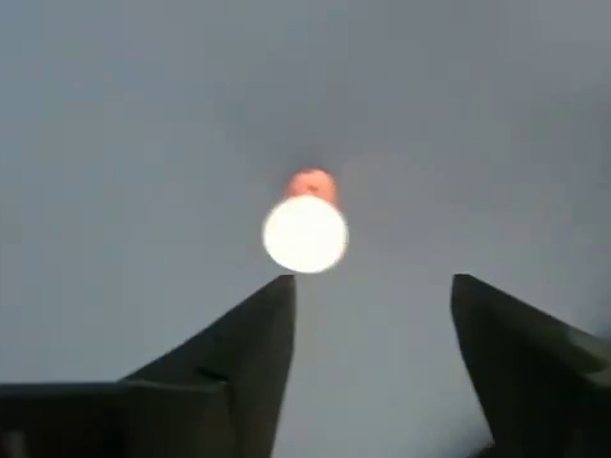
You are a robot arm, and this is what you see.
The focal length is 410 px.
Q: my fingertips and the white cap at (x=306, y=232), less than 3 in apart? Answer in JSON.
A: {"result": true}
